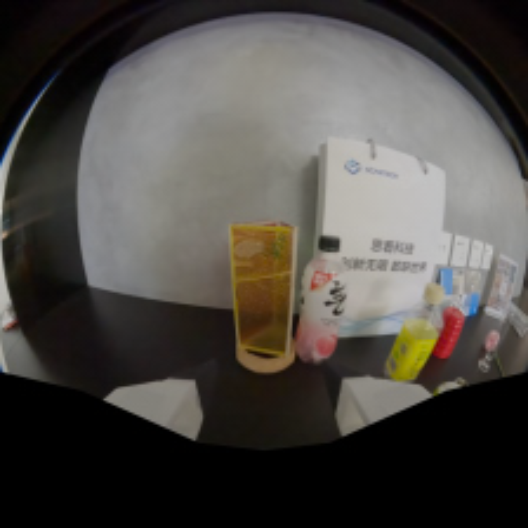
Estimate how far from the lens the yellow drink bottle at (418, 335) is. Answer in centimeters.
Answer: 20.4 cm
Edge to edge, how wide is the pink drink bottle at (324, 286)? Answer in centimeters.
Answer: 6.0 cm
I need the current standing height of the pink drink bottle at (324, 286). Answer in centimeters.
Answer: 20.4 cm
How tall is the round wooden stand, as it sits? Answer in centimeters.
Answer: 2.5 cm
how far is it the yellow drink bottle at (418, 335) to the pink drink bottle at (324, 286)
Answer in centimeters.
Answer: 15.4 cm
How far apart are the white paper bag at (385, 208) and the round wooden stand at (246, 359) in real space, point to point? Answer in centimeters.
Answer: 32.6 cm
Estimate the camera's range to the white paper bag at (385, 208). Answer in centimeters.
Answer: 27.3 cm
